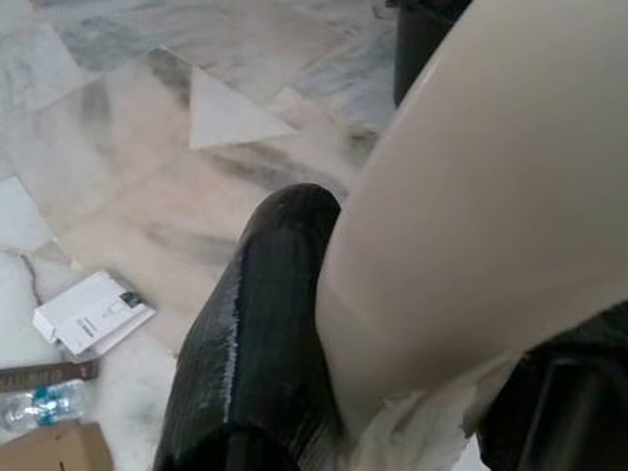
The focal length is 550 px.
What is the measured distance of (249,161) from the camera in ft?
3.49

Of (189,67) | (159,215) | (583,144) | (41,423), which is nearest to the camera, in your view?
(583,144)

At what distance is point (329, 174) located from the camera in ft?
3.44

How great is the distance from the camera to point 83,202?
1.00m

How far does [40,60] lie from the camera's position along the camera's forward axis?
122.2 centimetres

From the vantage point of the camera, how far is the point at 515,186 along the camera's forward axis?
0.07 m

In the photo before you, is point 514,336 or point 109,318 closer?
point 514,336

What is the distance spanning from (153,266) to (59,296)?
149 millimetres

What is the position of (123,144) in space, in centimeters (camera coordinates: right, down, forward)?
(-37.4, -18.1, 108.1)

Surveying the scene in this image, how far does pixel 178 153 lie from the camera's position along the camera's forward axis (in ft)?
3.51

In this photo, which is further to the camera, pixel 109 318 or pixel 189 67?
pixel 189 67

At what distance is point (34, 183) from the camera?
1.02m

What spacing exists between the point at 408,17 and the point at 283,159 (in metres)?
0.35

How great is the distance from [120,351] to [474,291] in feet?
2.74

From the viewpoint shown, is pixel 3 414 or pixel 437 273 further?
pixel 3 414

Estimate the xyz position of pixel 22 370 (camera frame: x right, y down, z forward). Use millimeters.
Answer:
(-420, 195, 802)

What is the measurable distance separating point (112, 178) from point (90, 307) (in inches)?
11.19

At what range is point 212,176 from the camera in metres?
1.04

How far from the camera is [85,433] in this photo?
759mm

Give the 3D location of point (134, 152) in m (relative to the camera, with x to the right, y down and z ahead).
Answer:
(-0.349, -0.163, 1.070)

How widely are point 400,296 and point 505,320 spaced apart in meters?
0.02

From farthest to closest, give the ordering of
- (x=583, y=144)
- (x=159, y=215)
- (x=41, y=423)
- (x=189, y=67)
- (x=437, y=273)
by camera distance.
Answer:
(x=189, y=67), (x=159, y=215), (x=41, y=423), (x=437, y=273), (x=583, y=144)

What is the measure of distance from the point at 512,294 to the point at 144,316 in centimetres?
84.0
